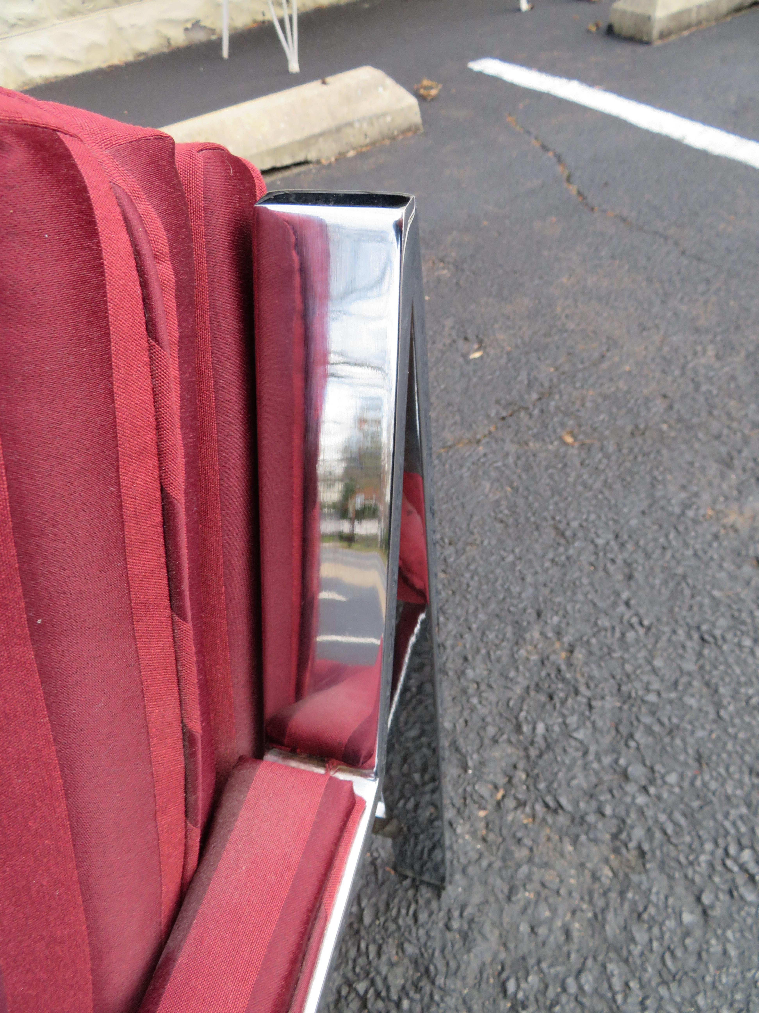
From the camera's viewpoint, the farther of the red back cushion located at <227, 443> and the chrome tube leg located at <416, 669> is the chrome tube leg.
